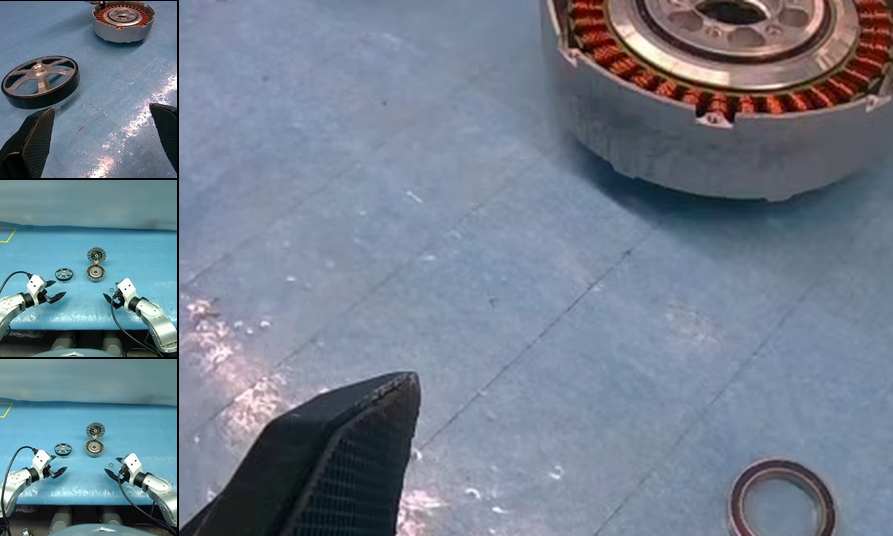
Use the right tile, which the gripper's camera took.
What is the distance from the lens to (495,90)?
0.231m

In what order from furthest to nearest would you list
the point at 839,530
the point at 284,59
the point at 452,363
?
the point at 284,59 → the point at 452,363 → the point at 839,530

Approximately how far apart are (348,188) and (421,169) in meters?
0.020

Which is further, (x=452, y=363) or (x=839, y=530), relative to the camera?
(x=452, y=363)

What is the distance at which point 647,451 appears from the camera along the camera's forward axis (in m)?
0.161

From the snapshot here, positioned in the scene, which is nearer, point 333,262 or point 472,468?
point 472,468

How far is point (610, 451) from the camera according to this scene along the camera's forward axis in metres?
0.161

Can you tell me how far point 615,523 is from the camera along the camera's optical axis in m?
0.152

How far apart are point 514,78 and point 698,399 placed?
117mm

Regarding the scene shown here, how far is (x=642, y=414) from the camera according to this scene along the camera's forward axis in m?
0.166

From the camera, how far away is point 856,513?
152 mm

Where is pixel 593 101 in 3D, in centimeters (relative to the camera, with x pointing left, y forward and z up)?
(-1.5, 19.4, 4.1)

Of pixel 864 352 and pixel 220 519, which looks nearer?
pixel 220 519

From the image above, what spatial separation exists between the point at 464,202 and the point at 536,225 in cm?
2.0

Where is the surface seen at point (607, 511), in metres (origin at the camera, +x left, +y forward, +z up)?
(-0.015, 0.153, -0.050)

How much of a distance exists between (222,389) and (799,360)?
0.424 ft

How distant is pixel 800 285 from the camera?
0.186 m

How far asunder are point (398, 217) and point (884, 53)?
0.131m

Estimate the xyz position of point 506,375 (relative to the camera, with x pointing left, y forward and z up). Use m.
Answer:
(0.006, 0.172, -0.024)

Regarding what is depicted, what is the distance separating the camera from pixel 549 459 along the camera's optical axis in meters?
0.160

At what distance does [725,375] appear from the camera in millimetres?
172

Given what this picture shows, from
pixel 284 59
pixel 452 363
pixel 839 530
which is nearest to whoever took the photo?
pixel 839 530
